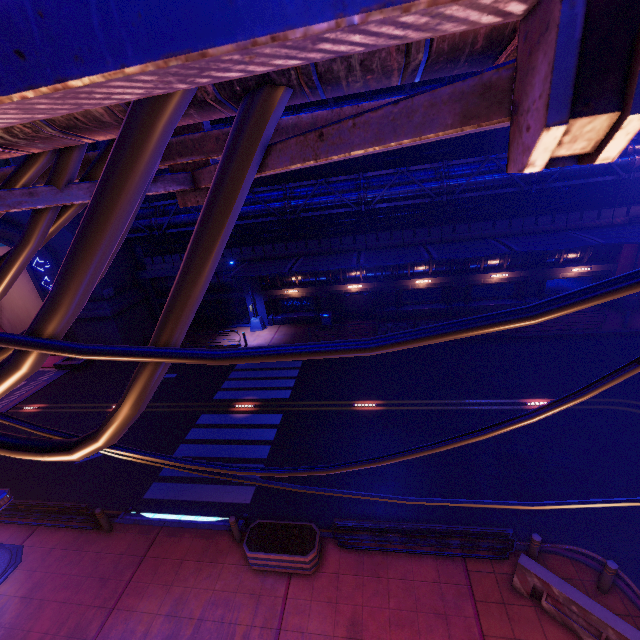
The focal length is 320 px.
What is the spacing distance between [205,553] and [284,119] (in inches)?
492

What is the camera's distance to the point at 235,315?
27562mm

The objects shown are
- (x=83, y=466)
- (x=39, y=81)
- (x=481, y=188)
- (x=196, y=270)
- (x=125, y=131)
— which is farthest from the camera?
(x=481, y=188)

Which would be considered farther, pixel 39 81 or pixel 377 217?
pixel 377 217

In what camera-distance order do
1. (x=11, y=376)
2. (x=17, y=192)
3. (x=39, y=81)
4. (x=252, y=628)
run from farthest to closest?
(x=252, y=628)
(x=11, y=376)
(x=17, y=192)
(x=39, y=81)

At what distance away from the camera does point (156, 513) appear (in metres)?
12.1

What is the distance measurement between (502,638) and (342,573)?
13.3ft

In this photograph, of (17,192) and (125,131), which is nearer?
(125,131)

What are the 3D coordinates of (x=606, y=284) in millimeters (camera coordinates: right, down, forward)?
(1268, -157, 1416)

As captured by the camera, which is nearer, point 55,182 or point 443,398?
point 55,182

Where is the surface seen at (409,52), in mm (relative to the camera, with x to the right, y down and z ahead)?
(389, -1163, 1392)

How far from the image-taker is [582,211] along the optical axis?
2033cm

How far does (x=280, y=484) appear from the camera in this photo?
10.2 ft

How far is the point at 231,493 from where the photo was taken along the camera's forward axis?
12.5 metres

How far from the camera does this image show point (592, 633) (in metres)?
7.24

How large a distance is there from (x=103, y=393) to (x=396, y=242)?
21978mm

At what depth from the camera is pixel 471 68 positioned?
1.60 metres

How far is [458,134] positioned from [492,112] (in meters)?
0.17

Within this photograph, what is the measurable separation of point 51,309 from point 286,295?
2371 cm

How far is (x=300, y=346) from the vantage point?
5.83ft

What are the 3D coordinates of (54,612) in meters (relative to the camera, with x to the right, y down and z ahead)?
(-7.74, 8.53, 9.33)

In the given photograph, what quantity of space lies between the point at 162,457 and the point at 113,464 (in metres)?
15.1

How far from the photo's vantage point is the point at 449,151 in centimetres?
3669
